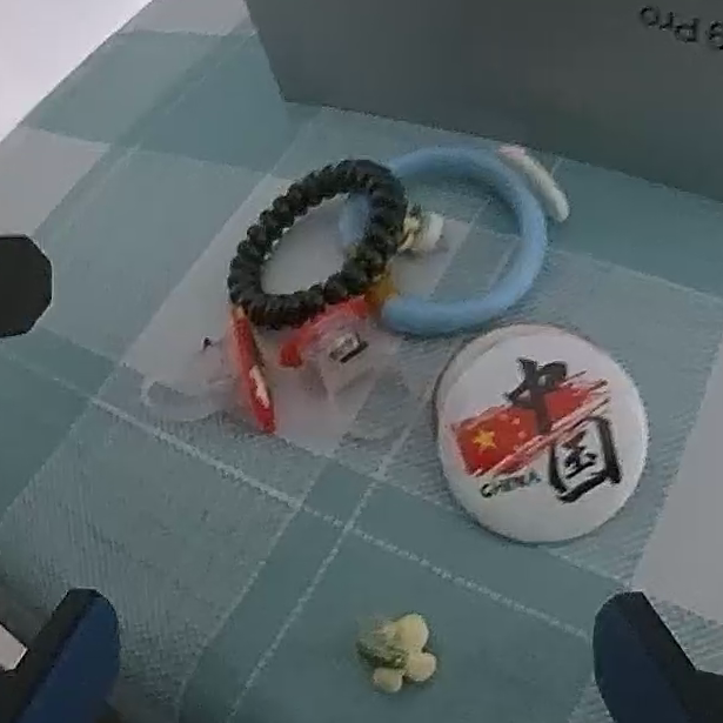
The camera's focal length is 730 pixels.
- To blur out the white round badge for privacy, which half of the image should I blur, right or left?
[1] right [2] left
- [1]
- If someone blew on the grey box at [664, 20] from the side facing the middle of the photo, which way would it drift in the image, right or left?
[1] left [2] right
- [2]
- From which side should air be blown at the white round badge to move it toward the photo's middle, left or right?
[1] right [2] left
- [1]
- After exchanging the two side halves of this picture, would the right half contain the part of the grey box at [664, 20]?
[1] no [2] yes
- [1]
